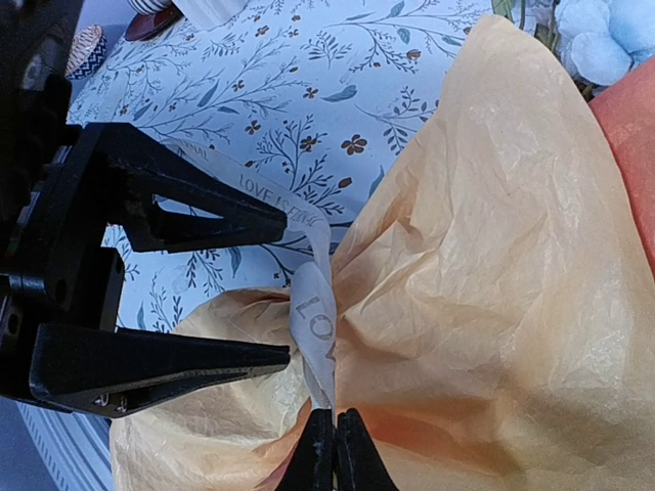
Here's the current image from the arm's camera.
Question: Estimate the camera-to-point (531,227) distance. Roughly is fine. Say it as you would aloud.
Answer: One hundred millimetres

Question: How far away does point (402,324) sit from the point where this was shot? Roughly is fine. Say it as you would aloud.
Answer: One hundred twenty-five millimetres

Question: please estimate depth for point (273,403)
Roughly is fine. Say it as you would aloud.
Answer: One hundred thirty-two millimetres

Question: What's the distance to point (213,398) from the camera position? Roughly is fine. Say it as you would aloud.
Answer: One hundred forty-one millimetres

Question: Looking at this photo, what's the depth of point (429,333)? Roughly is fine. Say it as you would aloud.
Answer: One hundred twenty-one millimetres

